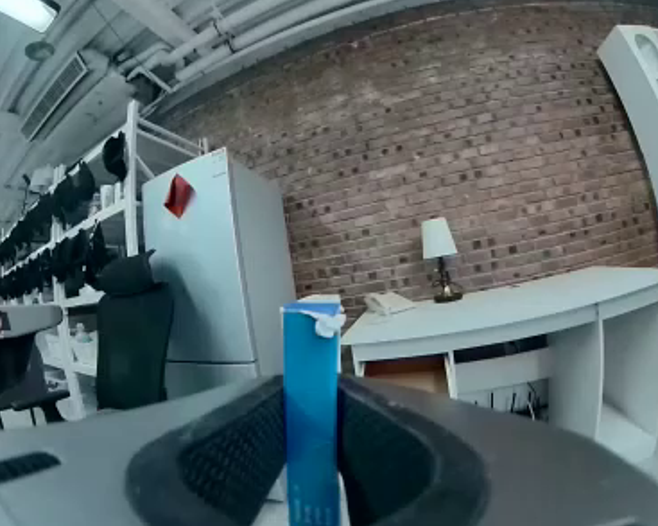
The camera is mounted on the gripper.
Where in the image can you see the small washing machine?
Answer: I can't tell, because I don't see any small washing machine.
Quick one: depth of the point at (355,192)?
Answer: 1.43 m.
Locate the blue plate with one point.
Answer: I can't find the blue plate in this picture.
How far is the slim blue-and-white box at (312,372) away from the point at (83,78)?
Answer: 2.53 m.
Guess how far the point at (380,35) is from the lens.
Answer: 1.35 m.
